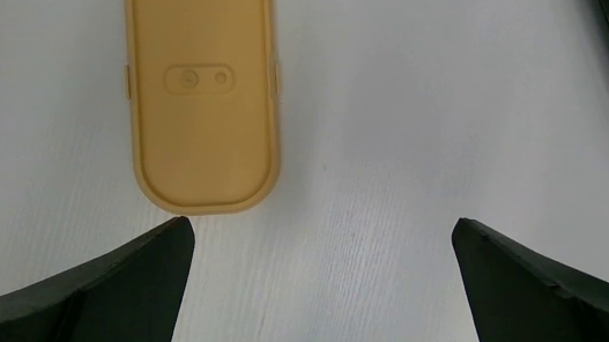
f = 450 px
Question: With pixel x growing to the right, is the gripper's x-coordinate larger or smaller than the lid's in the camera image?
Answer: larger

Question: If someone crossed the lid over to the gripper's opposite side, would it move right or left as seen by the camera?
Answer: right

